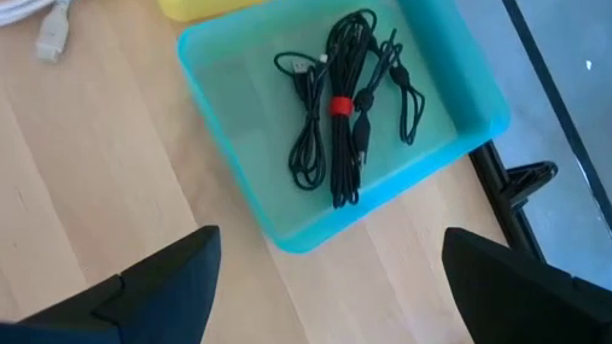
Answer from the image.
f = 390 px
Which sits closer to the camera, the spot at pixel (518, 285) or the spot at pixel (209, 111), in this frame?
The spot at pixel (518, 285), it seems.
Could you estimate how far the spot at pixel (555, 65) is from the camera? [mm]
It's about 1662 mm away.
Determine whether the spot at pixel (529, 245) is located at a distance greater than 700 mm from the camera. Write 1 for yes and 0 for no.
0
